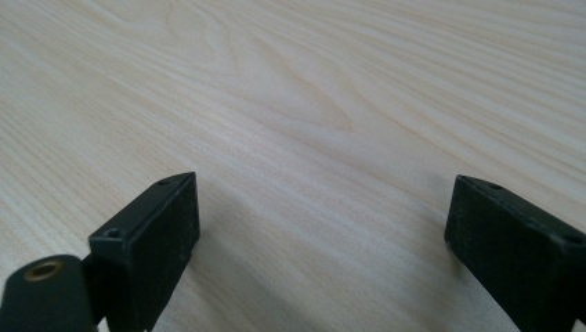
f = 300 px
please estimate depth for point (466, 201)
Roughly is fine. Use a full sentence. The distance from the camera to point (466, 201) is 3 in.
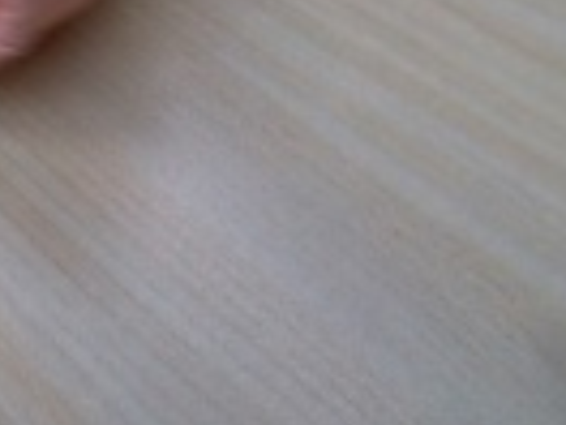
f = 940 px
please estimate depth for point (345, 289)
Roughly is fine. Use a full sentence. The distance from the camera to point (345, 289) is 5 in.
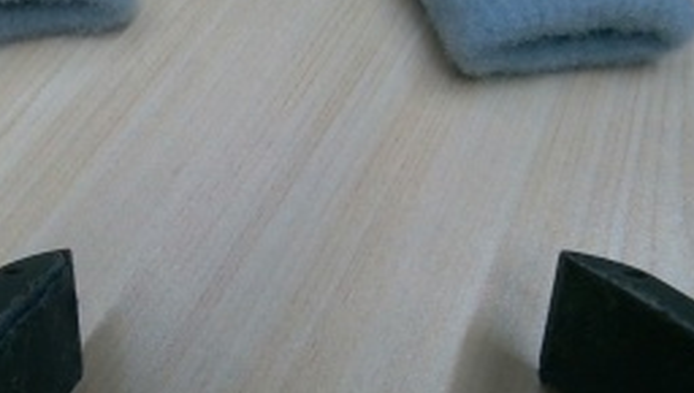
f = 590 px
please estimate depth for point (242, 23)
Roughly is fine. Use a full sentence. The distance from the camera to point (242, 23) is 6 in.
